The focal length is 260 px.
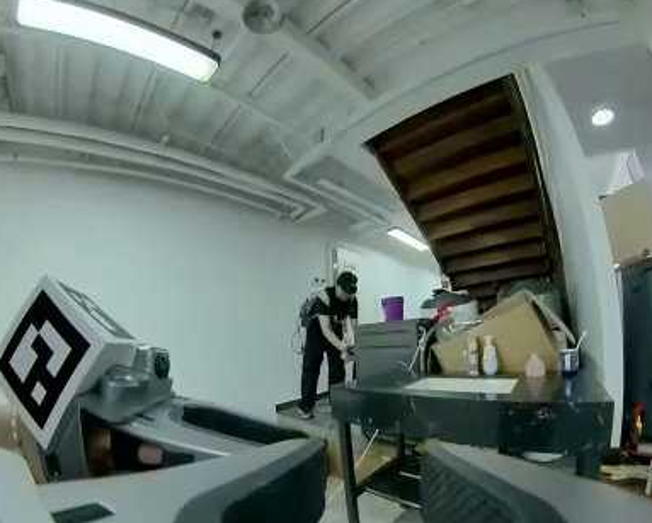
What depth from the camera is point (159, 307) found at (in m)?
2.18

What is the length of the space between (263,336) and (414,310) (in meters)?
2.77

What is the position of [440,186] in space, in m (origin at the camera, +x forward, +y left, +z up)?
(2.311, -1.056, 0.750)

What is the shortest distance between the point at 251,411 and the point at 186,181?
7.854ft

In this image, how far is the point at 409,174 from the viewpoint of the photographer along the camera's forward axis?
2419 mm

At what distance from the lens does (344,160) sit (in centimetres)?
244.4

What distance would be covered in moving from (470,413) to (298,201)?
279.8 centimetres

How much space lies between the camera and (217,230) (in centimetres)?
273.4

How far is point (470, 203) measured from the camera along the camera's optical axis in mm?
2274

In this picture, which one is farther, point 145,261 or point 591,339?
point 145,261

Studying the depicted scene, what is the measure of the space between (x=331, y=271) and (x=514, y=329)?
2.77 metres

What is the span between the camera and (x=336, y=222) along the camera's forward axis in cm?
385.0

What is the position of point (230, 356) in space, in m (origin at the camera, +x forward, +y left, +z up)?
(2.430, 0.976, -0.911)

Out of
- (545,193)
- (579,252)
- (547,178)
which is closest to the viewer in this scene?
(579,252)

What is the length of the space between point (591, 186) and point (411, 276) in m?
3.93

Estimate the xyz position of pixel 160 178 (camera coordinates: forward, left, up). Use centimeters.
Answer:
(238.7, 160.5, 84.4)

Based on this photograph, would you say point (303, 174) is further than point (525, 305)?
Yes

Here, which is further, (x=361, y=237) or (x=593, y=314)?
(x=361, y=237)

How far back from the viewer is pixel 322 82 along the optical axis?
1885 millimetres

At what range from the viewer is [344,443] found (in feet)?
3.08

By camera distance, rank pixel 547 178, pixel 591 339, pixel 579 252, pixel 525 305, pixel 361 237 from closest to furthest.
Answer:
1. pixel 525 305
2. pixel 591 339
3. pixel 579 252
4. pixel 547 178
5. pixel 361 237

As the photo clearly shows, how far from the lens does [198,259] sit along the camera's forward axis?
2.53 meters

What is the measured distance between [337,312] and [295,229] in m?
1.49
